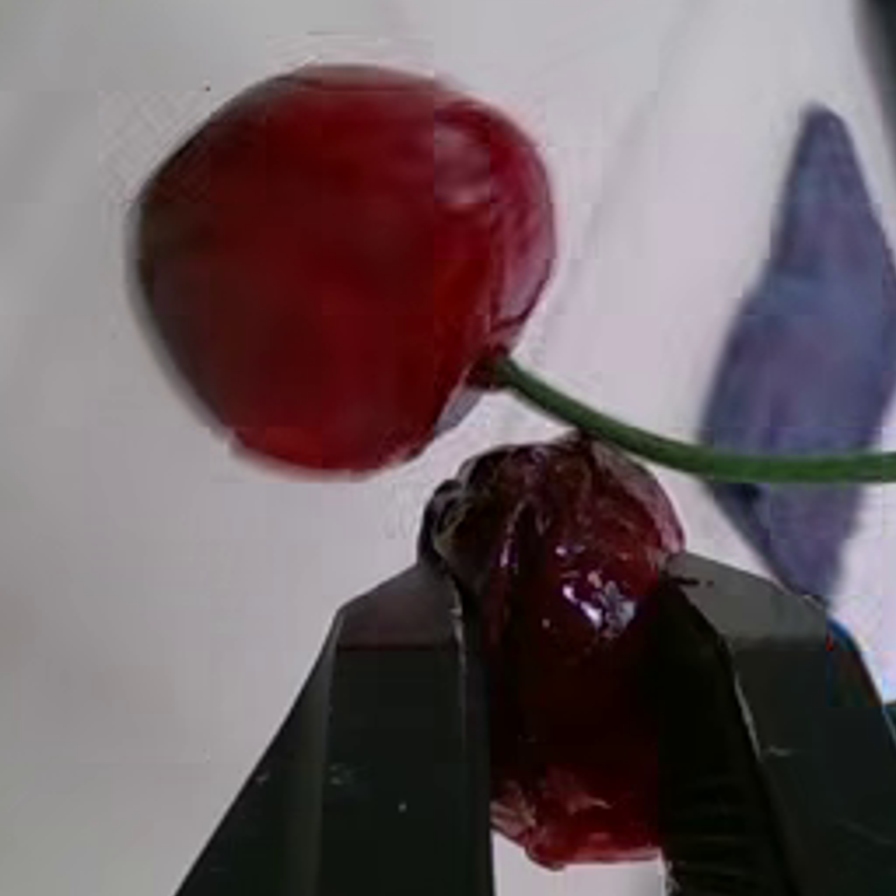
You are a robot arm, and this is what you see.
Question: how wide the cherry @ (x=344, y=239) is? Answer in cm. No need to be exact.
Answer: Roughly 3 cm

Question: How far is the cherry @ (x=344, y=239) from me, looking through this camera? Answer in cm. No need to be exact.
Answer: Roughly 10 cm

